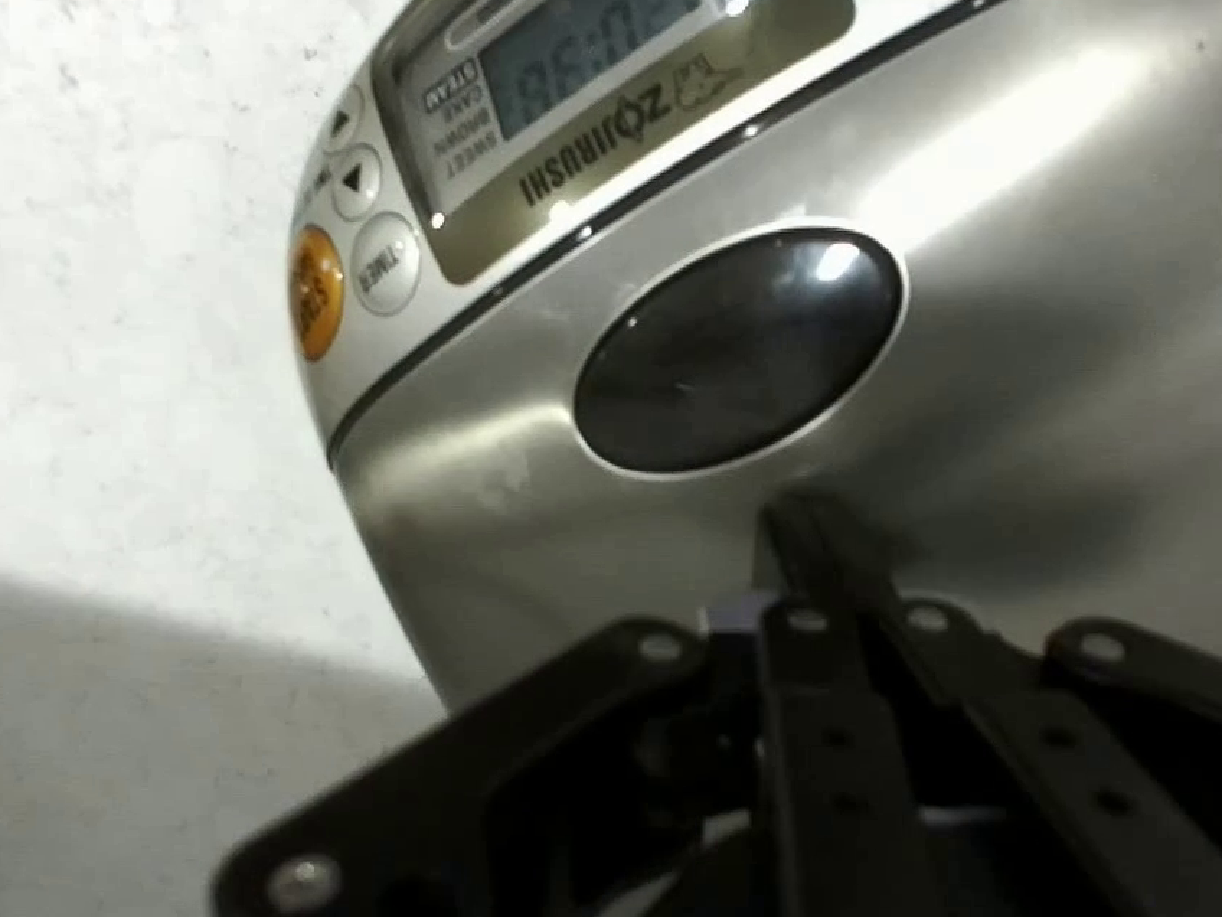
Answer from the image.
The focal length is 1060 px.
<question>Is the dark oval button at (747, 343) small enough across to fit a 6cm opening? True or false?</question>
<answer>true</answer>
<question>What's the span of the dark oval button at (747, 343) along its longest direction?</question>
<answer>6cm.</answer>
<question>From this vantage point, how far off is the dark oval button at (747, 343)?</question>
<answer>I'd say 17cm.</answer>
